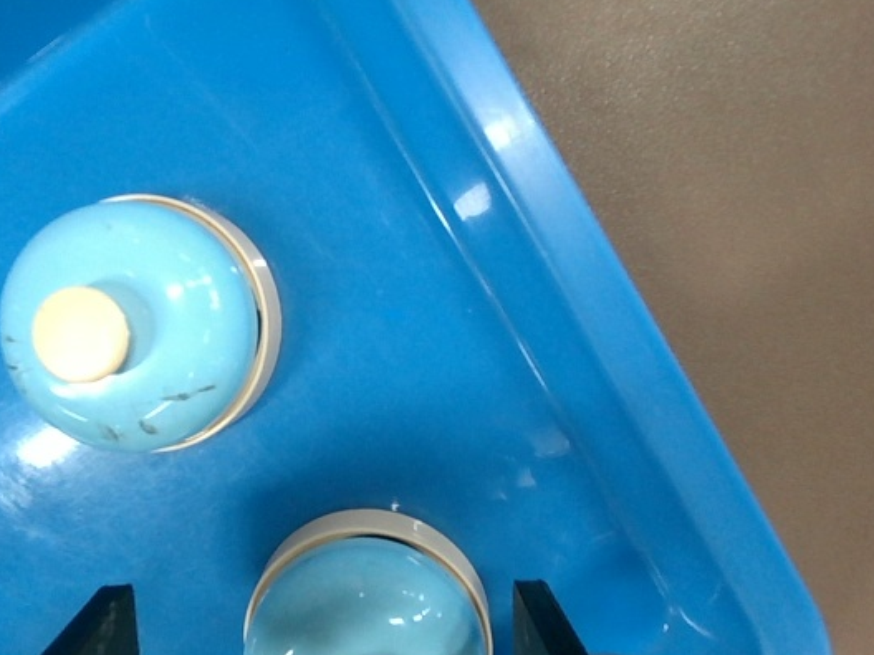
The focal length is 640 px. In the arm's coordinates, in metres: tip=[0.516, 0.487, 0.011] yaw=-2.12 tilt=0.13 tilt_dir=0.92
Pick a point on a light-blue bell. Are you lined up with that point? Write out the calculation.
Light-blue bell: at (371, 640)
Going straight down, the gripper lands at: (323, 594)
Error right in the picture ≈ 0.014 m
Error up in the picture ≈ -0.002 m
Picture right, in the arm's axes = (cos(yaw), sin(yaw)) = (cos(-2.12), sin(-2.12)) = (-0.522, -0.853)
Picture up, in the arm's axes = (-sin(yaw), cos(yaw)) = (0.853, -0.522)
Move = error right × picture right + error up × picture up = 0.014 × (-0.522, -0.853) + (-0.002) × (0.853, -0.522) = (-0.009, -0.011) m
Goal = tip + move = (0.516, 0.487) + (-0.009, -0.011) = (0.507, 0.476) m
Length of the move = √((-0.009)² + (-0.011)²) = 0.014 m
Lined up (within 0.02 m)? 0.014 < 0.02, so yes
